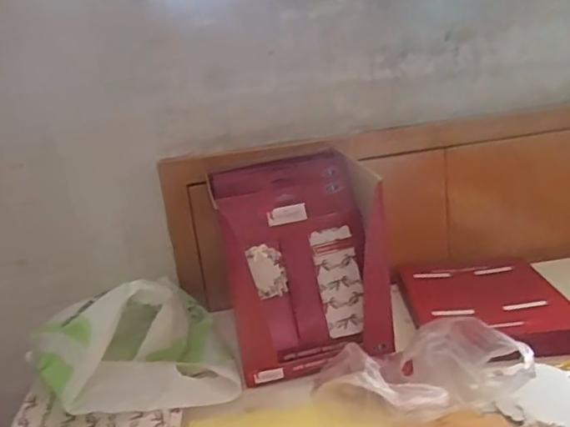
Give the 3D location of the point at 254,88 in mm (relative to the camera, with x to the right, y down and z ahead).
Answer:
(-47, -196, 874)

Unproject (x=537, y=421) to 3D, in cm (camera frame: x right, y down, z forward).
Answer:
(26.4, 21.8, 58.2)

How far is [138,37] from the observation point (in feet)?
2.73

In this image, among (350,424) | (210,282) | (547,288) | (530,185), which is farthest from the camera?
(530,185)

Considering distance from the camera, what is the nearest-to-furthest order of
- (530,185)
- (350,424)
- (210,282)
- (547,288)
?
(350,424)
(547,288)
(210,282)
(530,185)

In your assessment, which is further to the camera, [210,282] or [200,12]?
[210,282]

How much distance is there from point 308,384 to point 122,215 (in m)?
0.41

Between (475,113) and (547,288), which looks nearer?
(547,288)

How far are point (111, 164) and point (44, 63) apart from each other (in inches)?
6.92

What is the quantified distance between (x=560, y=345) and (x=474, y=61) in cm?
48.7

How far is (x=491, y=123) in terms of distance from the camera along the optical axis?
984 millimetres

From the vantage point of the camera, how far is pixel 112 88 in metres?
0.85

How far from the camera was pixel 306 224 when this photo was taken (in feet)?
2.56

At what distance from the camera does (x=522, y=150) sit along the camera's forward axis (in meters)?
1.01

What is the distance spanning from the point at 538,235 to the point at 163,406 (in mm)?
766

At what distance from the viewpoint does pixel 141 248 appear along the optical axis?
35.24 inches

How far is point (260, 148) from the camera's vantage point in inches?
34.10

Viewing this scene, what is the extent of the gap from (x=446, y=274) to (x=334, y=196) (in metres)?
0.26

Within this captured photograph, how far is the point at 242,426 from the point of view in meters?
0.63

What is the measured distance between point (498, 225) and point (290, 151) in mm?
438

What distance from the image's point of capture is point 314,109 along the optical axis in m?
0.91

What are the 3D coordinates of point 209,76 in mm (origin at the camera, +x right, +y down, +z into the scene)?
(-116, -209, 848)

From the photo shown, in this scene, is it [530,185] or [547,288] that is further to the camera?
[530,185]
